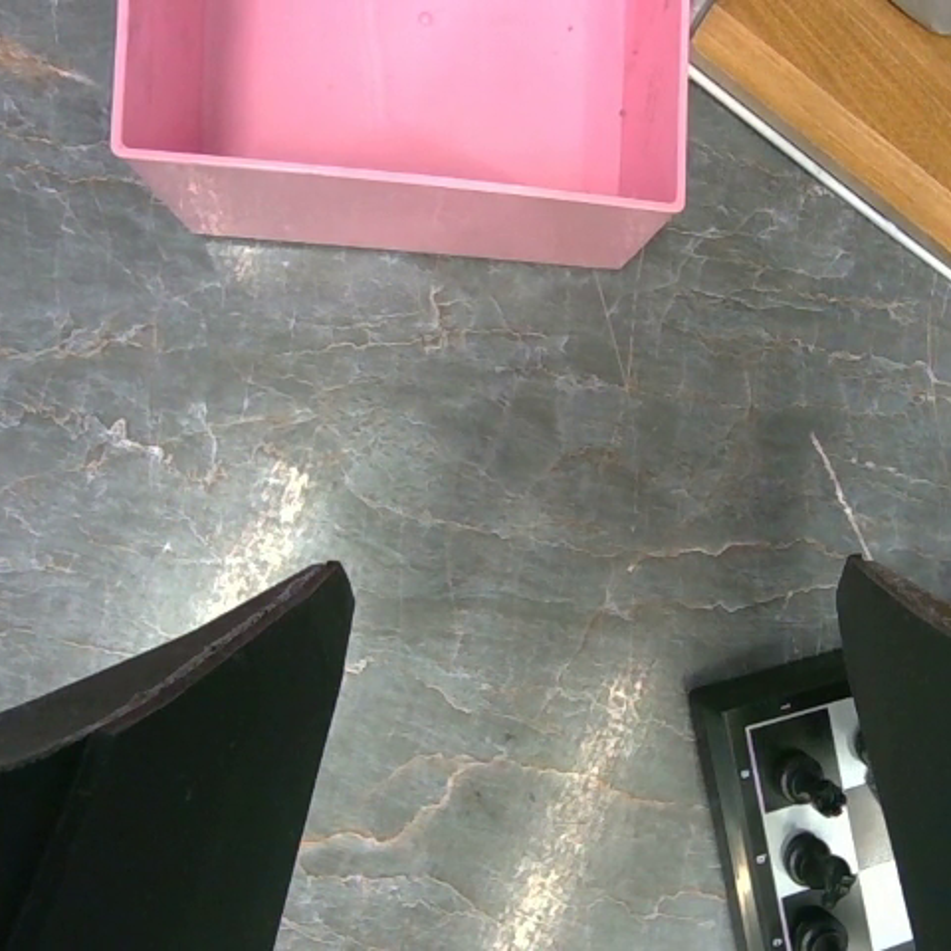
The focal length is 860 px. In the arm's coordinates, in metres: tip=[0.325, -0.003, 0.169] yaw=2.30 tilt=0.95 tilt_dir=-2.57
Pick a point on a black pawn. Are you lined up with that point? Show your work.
Black pawn: at (809, 791)
Spot straight below the gripper: (497, 553)
Gap right in the image ≈ 0.109 m
Gap up in the image ≈ -0.084 m
Image right, in the arm's axes = (cos(yaw), sin(yaw)) = (cos(2.30), sin(2.30)) = (-0.666, 0.746)
Image up, in the arm's axes = (-sin(yaw), cos(yaw)) = (-0.746, -0.666)
Move = gap right * image right + gap up * image up = 0.109 * (-0.666, 0.746) + (-0.084) * (-0.746, -0.666) = (-0.010, 0.137) m
Goal = tip + move = (0.325, -0.003) + (-0.010, 0.137) = (0.315, 0.134) m
Distance to move = sqrt((-0.010)^2 + 0.137^2) = 0.137 m
Lined up (within 0.02 m)? 0.137 >= 0.02, so no
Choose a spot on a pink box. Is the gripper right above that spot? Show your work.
Pink box: at (446, 127)
Spot straight below the gripper: (497, 553)
Gap right in the image ≈ -0.020 m
Gap up in the image ≈ 0.150 m
Image right, in the arm's axes = (cos(yaw), sin(yaw)) = (cos(2.30), sin(2.30)) = (-0.666, 0.746)
Image up, in the arm's axes = (-sin(yaw), cos(yaw)) = (-0.746, -0.666)
Move = gap right * image right + gap up * image up = -0.020 * (-0.666, 0.746) + 0.150 * (-0.746, -0.666) = (-0.099, -0.115) m
Goal = tip + move = (0.325, -0.003) + (-0.099, -0.115) = (0.226, -0.118) m
Distance to move = sqrt((-0.099)^2 + (-0.115)^2) = 0.152 m
Lined up (within 0.02 m)? 0.152 >= 0.02, so no
